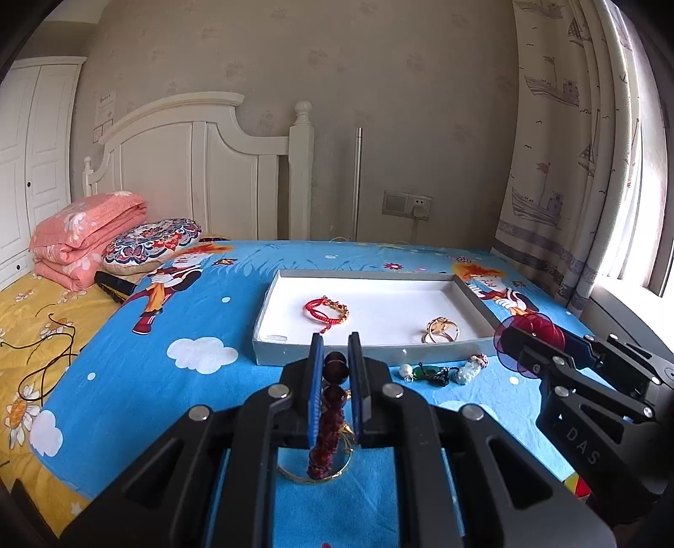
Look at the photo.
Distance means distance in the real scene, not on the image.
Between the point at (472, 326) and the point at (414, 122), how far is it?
75.9 cm
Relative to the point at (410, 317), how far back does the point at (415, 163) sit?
48.5 cm
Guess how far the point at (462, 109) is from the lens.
70.9 cm
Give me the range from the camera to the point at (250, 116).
83.0 cm
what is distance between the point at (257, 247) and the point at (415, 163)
63.3 cm
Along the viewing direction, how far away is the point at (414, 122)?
76.4 cm
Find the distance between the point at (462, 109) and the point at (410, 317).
83.4 cm
